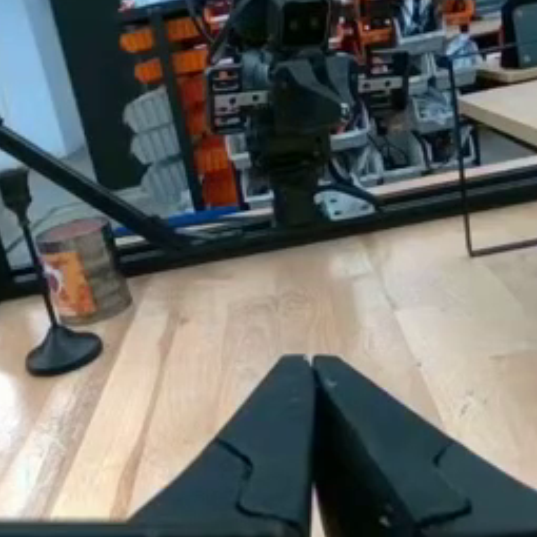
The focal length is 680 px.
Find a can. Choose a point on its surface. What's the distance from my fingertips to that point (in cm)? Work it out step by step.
Where the fingertips would meet: pixel (306, 383), depth ≈ 10.9 cm
Can: pixel (78, 257), depth ≈ 65.7 cm
Forward = object depth - fingertip depth = 65.7 - 10.9 = 54.8 cm
Right of the fingertips ≈ -16.6 cm
Down from the fingertips ≈ -2.8 cm
Straight-line distance = √(forward² + right² + down²) = √(54.8² + (-16.6)² + (-2.8)²) = 57.3 cm
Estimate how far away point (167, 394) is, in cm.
50.6
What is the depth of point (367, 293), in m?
0.60
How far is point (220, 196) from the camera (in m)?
3.03
